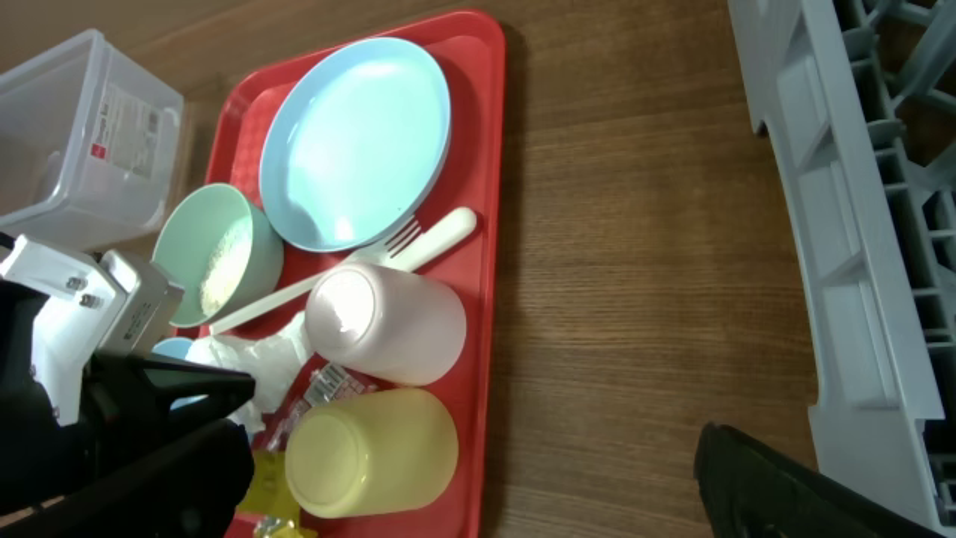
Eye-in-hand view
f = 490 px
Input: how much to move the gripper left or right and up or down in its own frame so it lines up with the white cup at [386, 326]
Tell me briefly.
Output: Move 47 mm left and 63 mm down.
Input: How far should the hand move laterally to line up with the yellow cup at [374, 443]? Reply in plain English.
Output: 50 mm left to line up with the yellow cup at [374, 443].
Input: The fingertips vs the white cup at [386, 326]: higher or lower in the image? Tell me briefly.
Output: The fingertips are lower in the image.
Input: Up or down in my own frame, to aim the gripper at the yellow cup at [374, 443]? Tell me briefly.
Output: Move down.
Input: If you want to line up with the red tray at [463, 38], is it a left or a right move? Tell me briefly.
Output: My answer: left.
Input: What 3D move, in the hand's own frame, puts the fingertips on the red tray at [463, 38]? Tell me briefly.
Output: Shift 10 mm left, 78 mm up and 357 mm forward.
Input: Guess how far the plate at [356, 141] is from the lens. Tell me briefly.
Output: I'd estimate 406 mm.
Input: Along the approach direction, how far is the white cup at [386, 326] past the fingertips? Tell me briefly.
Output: Approximately 147 mm.
